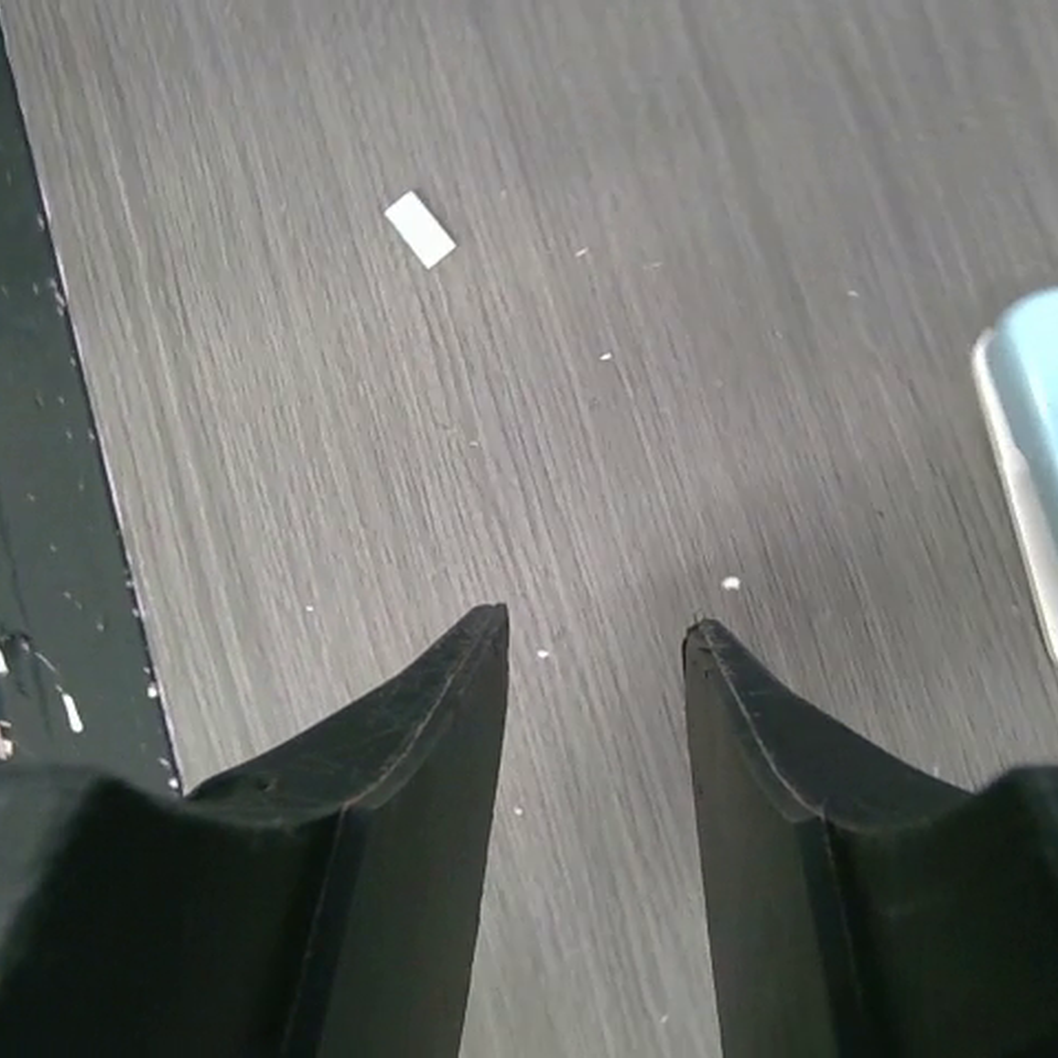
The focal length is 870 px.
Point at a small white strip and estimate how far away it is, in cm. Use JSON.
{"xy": [408, 214], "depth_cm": 28.0}
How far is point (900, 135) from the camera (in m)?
0.263
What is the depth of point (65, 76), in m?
0.296
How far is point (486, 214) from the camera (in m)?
0.277
